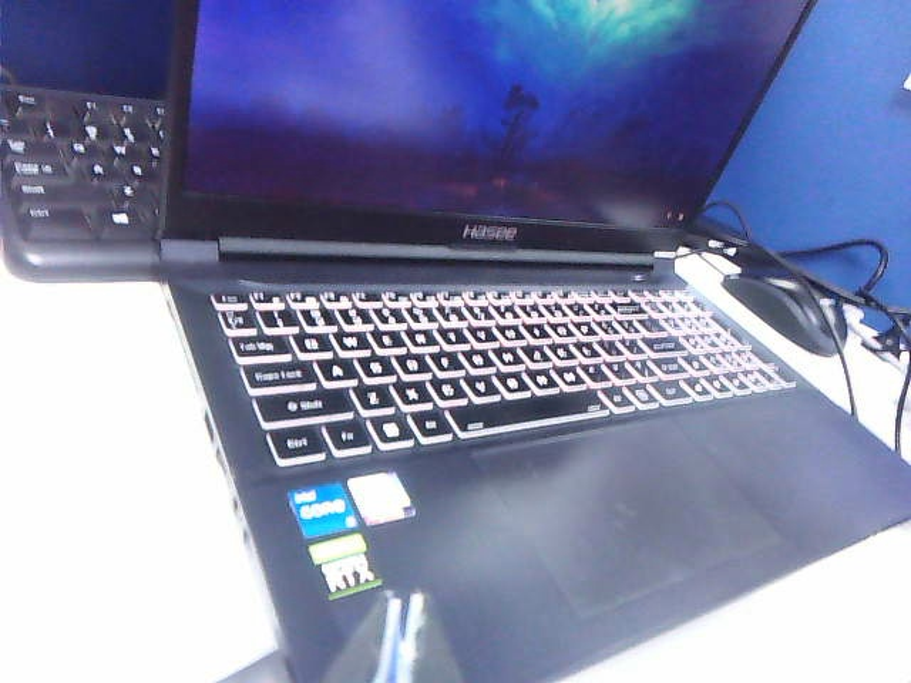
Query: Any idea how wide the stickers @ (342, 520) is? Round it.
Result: Approximately 2 cm
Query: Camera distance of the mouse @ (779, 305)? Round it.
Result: Approximately 51 cm
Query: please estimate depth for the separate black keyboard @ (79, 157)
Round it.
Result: Approximately 33 cm
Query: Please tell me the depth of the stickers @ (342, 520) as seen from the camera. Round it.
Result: Approximately 22 cm
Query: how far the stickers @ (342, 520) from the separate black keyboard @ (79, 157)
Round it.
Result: Approximately 25 cm
